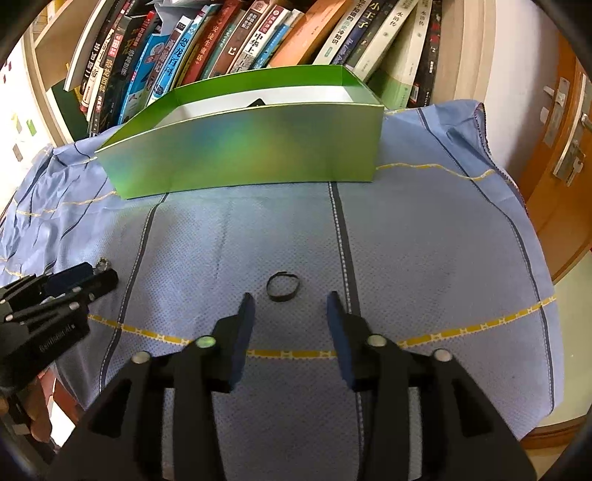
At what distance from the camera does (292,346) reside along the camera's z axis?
0.116m

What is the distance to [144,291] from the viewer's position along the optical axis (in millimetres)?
144

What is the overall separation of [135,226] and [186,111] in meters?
0.248

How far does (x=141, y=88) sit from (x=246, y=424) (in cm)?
50.0

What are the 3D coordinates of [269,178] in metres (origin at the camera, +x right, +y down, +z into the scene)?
(-0.021, -0.055, 0.194)

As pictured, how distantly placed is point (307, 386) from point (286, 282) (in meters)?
0.065

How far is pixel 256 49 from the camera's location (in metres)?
0.243

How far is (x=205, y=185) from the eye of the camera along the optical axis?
0.201 metres

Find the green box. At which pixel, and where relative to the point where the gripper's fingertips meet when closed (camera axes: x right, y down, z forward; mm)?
(259,148), offset (-27, -110, 39)

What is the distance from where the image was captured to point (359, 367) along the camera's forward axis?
0.220ft

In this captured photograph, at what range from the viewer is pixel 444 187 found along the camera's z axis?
18.2cm

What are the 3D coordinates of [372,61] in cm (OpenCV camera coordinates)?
(11.7, -26.2, 24.1)

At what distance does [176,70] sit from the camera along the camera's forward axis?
0.258 m

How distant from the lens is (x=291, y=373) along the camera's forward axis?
0.107m

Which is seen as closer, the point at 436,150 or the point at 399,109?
the point at 436,150

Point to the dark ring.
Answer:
[283, 286]

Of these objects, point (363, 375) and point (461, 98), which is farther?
point (461, 98)

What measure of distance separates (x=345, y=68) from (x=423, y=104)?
0.518ft

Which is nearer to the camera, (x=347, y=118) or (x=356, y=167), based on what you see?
(x=347, y=118)
